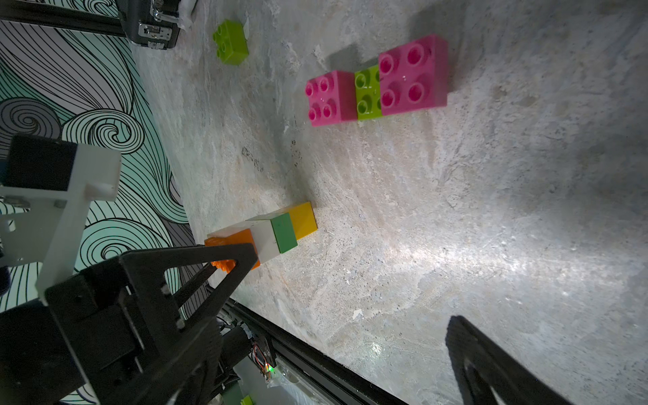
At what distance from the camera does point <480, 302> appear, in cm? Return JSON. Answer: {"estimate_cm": 15.5}
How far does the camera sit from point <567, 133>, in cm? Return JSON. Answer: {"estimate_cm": 10.9}
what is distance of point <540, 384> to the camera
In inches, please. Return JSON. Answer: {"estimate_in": 2.4}
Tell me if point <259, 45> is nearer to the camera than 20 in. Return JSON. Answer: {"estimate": true}
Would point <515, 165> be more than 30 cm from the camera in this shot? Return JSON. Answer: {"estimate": false}
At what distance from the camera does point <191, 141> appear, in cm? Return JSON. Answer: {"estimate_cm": 46.4}
